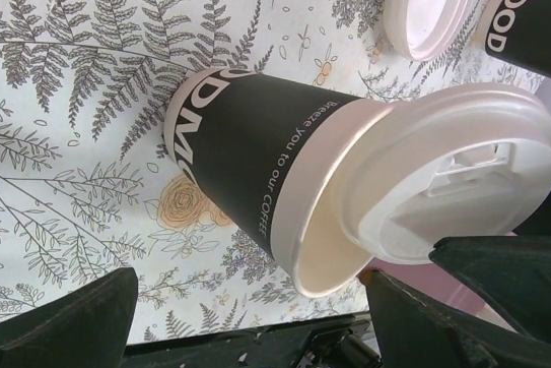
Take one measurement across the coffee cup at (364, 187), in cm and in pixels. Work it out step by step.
Actual span ≈ 15.4 cm
Endpoints: (190, 178), (543, 198)
Apparent span = √((543 − 190)² + (198 − 178)²) = 354 px
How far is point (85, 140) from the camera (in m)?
0.185
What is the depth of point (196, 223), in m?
0.265
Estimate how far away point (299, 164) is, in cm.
13.6
